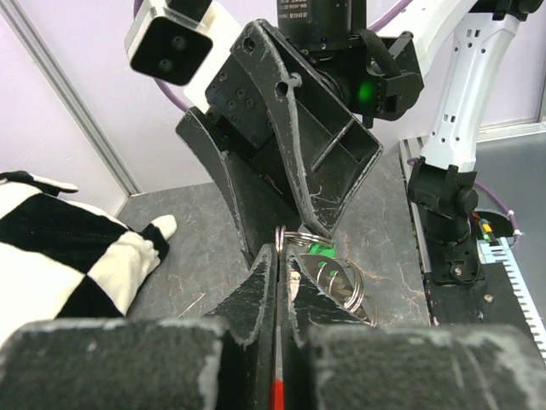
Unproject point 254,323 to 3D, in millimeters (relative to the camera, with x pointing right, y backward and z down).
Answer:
(-4, -76, 24)

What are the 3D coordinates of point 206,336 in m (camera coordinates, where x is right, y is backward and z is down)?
(-0.006, -0.033, 0.012)

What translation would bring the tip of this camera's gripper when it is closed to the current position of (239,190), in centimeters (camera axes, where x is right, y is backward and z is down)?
(-2.1, -5.4, -2.7)

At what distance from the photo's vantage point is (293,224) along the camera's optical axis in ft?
0.70

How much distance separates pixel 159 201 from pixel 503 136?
0.80m

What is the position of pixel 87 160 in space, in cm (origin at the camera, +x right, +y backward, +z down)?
(-45.7, -92.0, -11.1)

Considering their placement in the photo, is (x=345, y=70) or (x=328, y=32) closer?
(x=328, y=32)

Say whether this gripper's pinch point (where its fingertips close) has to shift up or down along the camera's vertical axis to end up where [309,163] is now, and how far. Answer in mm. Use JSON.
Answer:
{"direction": "up", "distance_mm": 39}

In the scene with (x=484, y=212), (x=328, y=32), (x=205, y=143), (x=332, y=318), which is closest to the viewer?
(x=332, y=318)

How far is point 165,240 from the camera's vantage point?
79.7 cm

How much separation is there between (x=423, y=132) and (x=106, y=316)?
733 mm

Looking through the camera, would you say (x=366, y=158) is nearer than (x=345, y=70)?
Yes

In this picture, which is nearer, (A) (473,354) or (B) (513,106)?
(A) (473,354)

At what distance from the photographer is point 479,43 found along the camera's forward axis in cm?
43.1

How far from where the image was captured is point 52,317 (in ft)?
1.71

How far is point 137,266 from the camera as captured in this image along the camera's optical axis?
68.0 centimetres

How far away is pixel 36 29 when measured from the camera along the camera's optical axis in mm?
795

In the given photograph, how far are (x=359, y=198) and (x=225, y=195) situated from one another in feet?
1.84

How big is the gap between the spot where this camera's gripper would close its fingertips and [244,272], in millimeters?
535

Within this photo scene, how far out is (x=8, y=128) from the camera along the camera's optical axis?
0.74m

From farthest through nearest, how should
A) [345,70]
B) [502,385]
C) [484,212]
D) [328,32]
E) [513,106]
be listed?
[513,106]
[484,212]
[345,70]
[328,32]
[502,385]

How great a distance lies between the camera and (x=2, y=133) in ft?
2.37

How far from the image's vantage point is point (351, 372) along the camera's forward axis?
0.100 ft

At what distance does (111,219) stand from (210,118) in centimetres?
53.1

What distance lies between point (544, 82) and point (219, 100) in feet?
2.49

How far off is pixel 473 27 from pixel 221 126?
0.37m

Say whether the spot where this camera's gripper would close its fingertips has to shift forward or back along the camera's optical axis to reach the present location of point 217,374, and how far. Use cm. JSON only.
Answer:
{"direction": "back", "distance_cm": 11.4}
